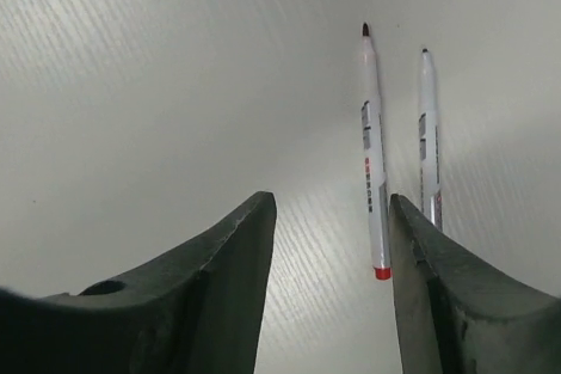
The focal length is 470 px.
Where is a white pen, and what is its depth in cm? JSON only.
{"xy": [371, 108], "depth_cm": 23.9}
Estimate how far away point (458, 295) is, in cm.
7.8
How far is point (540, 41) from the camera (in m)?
0.247
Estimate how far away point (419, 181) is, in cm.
25.1
